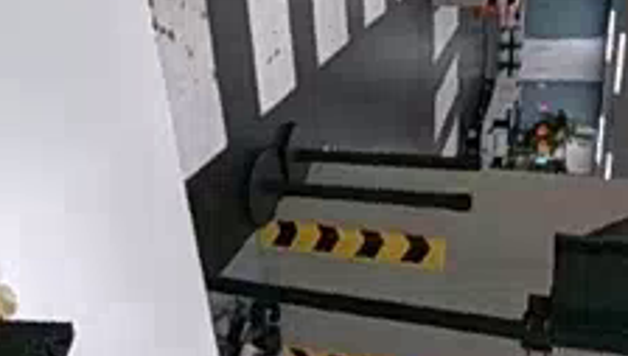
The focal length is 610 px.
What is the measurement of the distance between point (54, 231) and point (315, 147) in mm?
2826

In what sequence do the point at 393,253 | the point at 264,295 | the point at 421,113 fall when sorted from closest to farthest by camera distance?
the point at 264,295 < the point at 393,253 < the point at 421,113

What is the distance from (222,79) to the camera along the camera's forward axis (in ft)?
7.413

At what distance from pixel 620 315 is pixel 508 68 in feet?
45.061

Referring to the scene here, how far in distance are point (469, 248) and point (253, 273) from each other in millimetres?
912

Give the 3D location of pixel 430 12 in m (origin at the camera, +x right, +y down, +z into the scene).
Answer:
(1.196, -1.709, 6.196)

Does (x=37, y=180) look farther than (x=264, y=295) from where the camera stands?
No

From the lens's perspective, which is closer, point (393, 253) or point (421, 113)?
point (393, 253)

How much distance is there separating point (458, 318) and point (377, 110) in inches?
117.65

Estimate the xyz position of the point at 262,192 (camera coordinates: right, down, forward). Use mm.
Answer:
(-221, 57, 2592)

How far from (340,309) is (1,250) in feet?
4.417

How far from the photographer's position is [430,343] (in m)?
2.619

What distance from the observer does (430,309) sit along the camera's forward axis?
1.634 metres

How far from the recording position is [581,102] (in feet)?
48.367

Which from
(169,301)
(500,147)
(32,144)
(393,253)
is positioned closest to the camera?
(32,144)

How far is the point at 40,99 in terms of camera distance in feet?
1.514

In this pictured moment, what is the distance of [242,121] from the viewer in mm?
2439

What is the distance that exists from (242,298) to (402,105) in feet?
10.409

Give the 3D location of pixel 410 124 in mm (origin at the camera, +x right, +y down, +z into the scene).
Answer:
(903, -506, 5707)

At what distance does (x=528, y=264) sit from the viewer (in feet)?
7.660

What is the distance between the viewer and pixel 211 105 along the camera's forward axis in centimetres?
220.3

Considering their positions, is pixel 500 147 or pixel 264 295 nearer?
pixel 264 295

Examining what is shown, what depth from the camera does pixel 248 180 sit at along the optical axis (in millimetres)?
2512
